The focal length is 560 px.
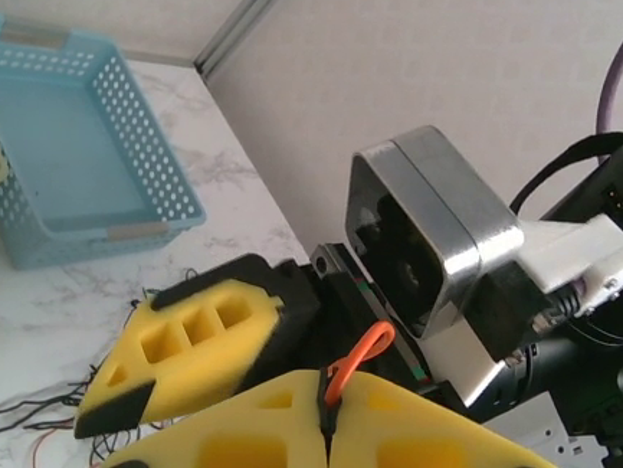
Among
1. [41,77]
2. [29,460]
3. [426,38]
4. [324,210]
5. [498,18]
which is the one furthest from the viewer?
[324,210]

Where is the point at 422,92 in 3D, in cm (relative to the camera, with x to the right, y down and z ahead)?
(17.0, -21.6, 85.5)

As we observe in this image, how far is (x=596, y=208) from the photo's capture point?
0.632 feet

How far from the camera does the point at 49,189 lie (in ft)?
2.119

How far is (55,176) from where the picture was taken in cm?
66.1

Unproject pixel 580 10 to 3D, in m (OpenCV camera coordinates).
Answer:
(0.352, -0.292, 0.719)

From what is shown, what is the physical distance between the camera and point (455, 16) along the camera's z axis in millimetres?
809

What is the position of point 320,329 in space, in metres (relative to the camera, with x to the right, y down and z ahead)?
(0.003, 0.032, 0.192)

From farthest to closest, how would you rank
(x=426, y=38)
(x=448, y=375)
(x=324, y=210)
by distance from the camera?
(x=324, y=210)
(x=426, y=38)
(x=448, y=375)

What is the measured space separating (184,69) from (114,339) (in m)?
0.556

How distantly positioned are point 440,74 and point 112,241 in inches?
20.95

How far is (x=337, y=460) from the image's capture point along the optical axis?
6.8 centimetres

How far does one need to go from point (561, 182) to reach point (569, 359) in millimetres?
586

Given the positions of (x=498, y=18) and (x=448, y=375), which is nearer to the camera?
(x=448, y=375)

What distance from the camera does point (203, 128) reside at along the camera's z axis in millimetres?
929

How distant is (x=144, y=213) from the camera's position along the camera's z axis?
72.6 centimetres

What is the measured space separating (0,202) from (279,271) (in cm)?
48.2

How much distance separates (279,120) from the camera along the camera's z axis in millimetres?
1011

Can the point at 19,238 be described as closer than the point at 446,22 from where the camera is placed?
Yes

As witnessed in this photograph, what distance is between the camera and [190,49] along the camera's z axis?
1.026 meters

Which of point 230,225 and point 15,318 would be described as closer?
point 15,318

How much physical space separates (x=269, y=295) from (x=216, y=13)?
2.962ft

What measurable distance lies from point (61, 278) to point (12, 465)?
195 mm
